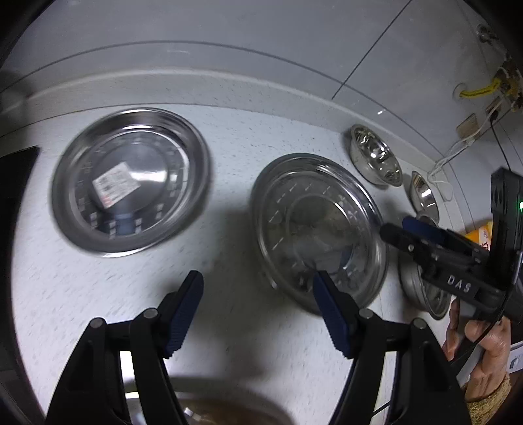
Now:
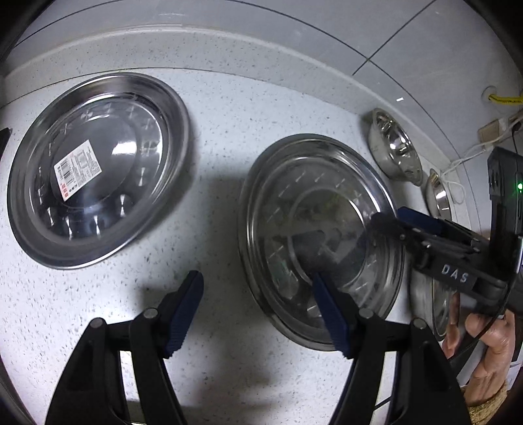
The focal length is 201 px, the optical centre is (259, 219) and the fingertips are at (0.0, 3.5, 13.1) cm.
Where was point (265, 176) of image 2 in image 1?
[266, 188]
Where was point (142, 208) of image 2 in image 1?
[174, 214]
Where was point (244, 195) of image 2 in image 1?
[251, 202]
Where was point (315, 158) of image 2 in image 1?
[304, 172]
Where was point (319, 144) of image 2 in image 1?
[307, 160]
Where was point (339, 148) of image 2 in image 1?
[325, 163]
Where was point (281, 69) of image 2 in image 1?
[272, 101]
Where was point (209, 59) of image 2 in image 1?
[215, 96]
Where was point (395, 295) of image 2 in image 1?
[383, 276]
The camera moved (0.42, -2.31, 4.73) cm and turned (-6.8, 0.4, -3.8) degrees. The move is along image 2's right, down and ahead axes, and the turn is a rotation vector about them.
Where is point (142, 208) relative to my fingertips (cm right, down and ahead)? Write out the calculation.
Match in image 1: (174, 214)
Lens distortion: too large to triangulate
Estimated depth: about 11.3 cm
Right of the camera: about -7.5 cm
Down from the camera: about -0.7 cm
From the fingertips = (right, down, depth) - fingertips = (-7.5, -0.7, 11.3) - (0.0, 3.5, 13.1) = (-7.5, -4.2, -1.8) cm
If I closed now, would that point be between the fingertips? no
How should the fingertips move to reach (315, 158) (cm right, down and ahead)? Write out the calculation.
Match in image 1: (304, 172)
Lens distortion: small
Without the rotation = (304, 172) rotated by (6.8, -0.4, 3.8) degrees = (308, 149)
Shift in y = 149 - 158 = -9 px, too small to triangulate
Estimated depth: about 17.3 cm
Right of the camera: about 5.1 cm
Down from the camera: about -5.6 cm
From the fingertips = (right, down, depth) - fingertips = (5.1, -5.6, 17.3) - (0.0, 3.5, 13.1) = (5.1, -9.1, 4.2) cm
If I closed now, would that point be between the fingertips? no
